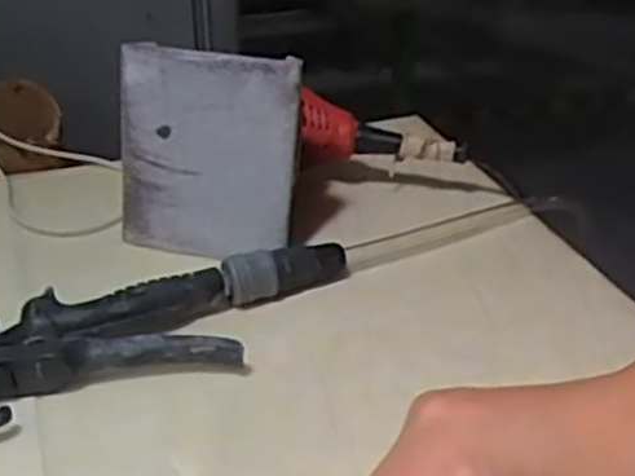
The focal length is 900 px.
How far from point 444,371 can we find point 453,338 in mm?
34

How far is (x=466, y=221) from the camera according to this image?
23.03 inches

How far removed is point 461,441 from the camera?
0.795 ft

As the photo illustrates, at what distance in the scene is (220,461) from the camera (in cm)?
41.1

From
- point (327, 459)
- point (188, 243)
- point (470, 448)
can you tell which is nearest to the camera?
point (470, 448)

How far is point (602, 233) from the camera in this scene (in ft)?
7.079

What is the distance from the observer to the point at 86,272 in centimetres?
56.9

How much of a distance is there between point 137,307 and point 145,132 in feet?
0.412

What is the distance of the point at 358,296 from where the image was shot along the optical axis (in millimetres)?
531

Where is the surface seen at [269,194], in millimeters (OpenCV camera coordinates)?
(-29, -26, 542)

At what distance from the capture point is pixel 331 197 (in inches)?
24.98

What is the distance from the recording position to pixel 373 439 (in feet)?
1.370

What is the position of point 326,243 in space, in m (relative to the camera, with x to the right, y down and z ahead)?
(0.005, 0.004, 0.546)

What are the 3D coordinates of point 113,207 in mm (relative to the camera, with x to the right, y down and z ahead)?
(-142, -21, 618)

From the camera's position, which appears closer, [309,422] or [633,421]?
[633,421]

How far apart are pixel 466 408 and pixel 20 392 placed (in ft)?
0.893

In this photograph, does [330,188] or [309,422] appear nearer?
[309,422]

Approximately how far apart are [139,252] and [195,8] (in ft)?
2.141

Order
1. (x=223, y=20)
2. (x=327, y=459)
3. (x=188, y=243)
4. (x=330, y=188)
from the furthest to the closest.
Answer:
(x=223, y=20), (x=330, y=188), (x=188, y=243), (x=327, y=459)

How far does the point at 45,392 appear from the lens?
0.447 m

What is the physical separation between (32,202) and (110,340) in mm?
208

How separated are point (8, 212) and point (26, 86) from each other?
24.4 cm

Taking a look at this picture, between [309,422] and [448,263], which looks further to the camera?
[448,263]
